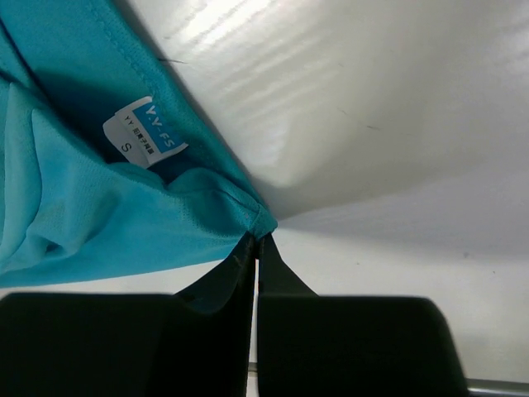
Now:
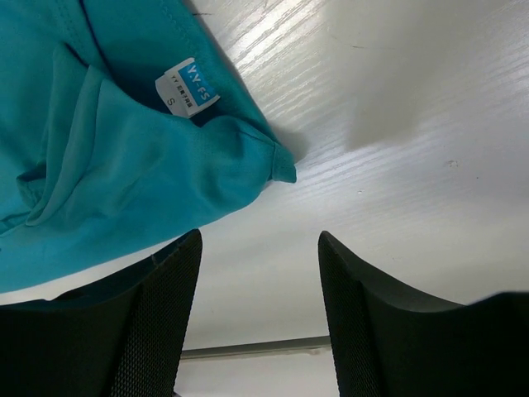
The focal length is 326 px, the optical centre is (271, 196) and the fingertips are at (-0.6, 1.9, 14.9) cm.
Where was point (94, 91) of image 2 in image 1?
[26, 124]
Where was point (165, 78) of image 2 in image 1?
[117, 119]
